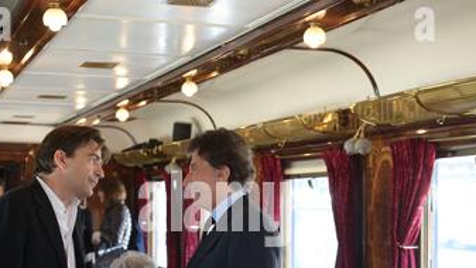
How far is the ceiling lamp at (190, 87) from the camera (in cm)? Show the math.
Edges: (195, 81), (183, 94)
True size: about 14.5 cm
Size in the image = sqrt((195 - 183)^2 + (94 - 81)^2) = 18 px
Focal length: about 830 px
Distance from the camera = focal length * true size / size in the image = 830 * 14.5 / 18 = 668.6 cm
